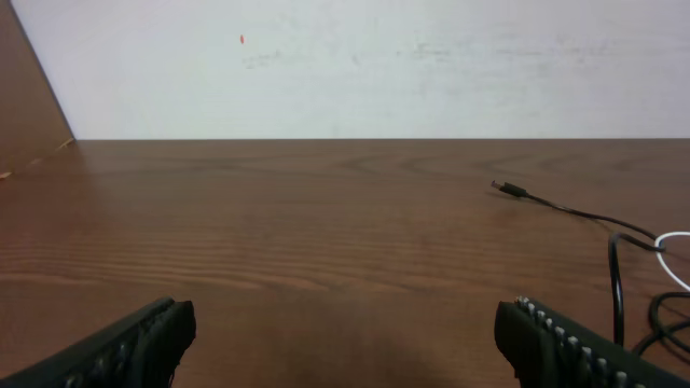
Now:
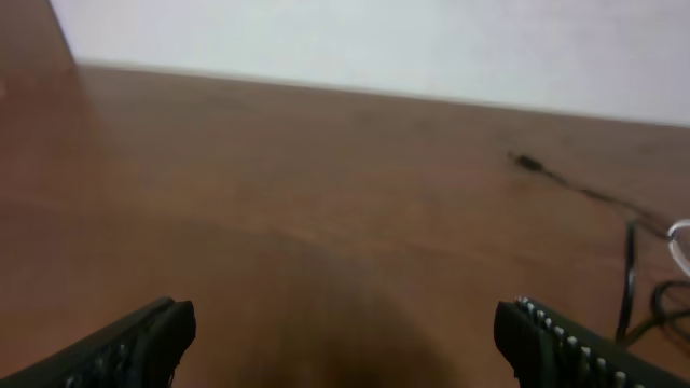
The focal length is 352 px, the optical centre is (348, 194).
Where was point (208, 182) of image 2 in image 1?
[204, 240]
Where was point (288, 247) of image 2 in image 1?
[285, 296]
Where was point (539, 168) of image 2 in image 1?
[524, 194]
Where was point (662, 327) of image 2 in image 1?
[662, 341]
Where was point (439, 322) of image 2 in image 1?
[439, 358]
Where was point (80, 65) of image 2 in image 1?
[79, 139]
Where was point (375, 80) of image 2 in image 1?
[359, 126]
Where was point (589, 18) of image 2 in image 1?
[549, 52]
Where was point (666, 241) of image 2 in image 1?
[654, 253]
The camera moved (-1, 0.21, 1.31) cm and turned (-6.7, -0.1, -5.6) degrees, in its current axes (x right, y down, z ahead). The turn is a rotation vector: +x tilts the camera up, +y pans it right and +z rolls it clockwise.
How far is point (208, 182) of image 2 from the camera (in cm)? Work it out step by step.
Match in image 1: (204, 240)
Lens distortion: small
Without the rotation = (204, 240) rotated by (6.7, 0.1, 5.6) degrees = (204, 185)
Shift in x = 204 - 208 = -4 px, too small to triangulate
Estimated depth ≈ 37.2 cm
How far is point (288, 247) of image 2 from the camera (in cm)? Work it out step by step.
Match in image 1: (285, 296)
Lens distortion: small
Without the rotation = (285, 296) rotated by (6.7, 0.1, 5.6) degrees = (280, 246)
Shift in x = 280 - 288 = -8 px, too small to triangulate
Estimated depth ≈ 30.7 cm
